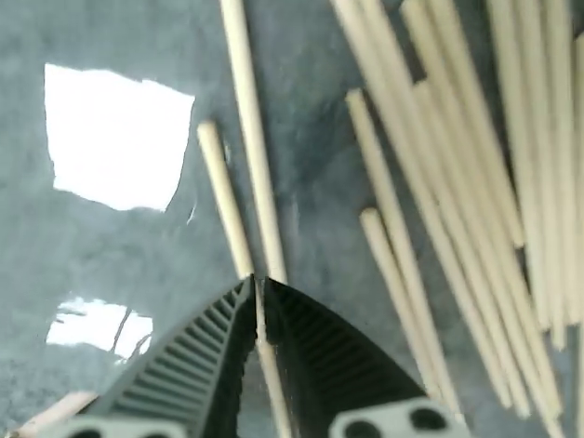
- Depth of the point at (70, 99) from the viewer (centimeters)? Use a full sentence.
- In camera coordinates, the point at (70, 99) has a depth of 12.8 centimeters.
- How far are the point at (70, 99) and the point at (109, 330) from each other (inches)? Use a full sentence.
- Measured point to point, the point at (70, 99) and the point at (109, 330) are 3.7 inches apart.
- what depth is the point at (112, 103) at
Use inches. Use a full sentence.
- The camera is separated from the point at (112, 103) by 5.1 inches.
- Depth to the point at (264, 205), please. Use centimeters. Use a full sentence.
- Seen from the camera, the point at (264, 205) lies at a depth of 14.3 centimeters.
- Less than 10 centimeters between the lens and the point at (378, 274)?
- nope
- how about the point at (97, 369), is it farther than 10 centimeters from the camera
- yep
